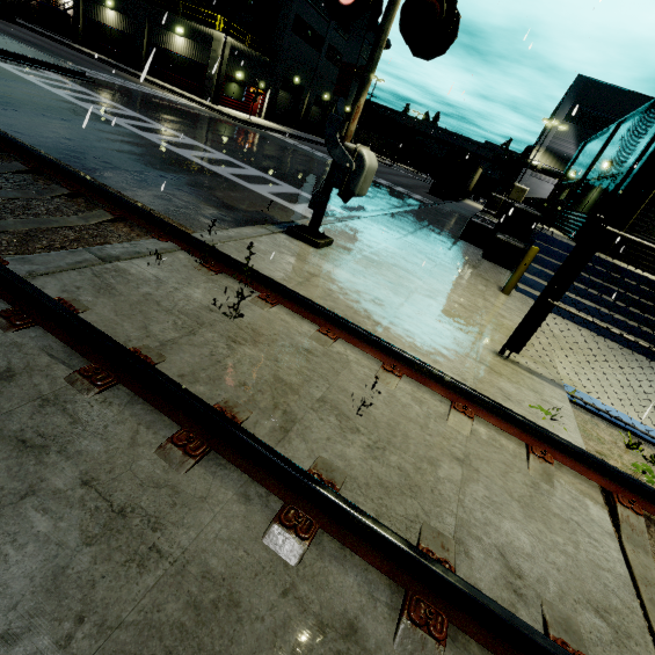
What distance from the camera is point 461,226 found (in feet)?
60.2

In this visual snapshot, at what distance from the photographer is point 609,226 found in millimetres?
4832

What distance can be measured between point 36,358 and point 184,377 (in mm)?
922

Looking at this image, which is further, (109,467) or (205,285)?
(205,285)

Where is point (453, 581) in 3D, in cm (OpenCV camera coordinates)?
(63, 127, 187)

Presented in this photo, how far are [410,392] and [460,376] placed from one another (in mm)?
1020

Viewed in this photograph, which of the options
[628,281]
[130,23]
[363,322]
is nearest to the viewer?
[363,322]

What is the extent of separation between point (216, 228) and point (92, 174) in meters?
2.46

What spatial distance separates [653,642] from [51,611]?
3316mm

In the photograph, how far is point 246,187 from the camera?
10.0 m

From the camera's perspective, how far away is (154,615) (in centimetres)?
147

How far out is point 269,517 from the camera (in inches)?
79.4

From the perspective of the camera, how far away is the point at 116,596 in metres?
1.47

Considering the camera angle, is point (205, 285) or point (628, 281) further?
point (628, 281)

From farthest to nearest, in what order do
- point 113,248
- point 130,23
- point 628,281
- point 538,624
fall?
point 130,23 → point 628,281 → point 113,248 → point 538,624

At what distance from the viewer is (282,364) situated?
327 cm

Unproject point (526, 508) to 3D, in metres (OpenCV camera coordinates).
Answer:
(1.51, 1.38, 2.87)

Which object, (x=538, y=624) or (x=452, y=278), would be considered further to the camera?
(x=452, y=278)

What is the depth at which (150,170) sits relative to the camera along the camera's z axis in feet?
26.1

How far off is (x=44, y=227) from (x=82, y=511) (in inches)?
137

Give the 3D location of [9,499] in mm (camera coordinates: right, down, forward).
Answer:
(-1443, 779, 1616)

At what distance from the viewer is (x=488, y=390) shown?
4337mm

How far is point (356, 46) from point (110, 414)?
612 centimetres
